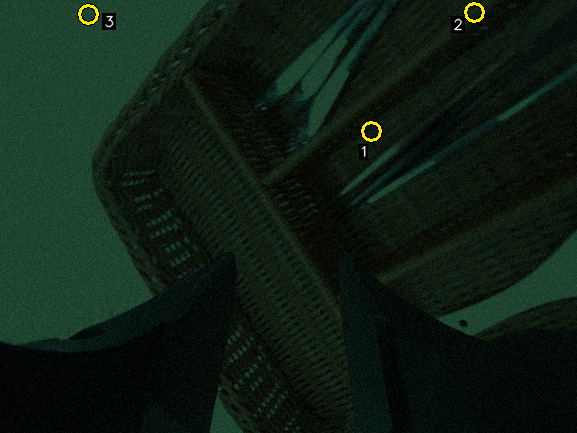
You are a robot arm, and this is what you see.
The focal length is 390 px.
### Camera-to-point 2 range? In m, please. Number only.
0.17

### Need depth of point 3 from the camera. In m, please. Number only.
0.35

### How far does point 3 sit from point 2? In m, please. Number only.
0.33

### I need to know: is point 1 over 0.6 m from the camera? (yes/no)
No

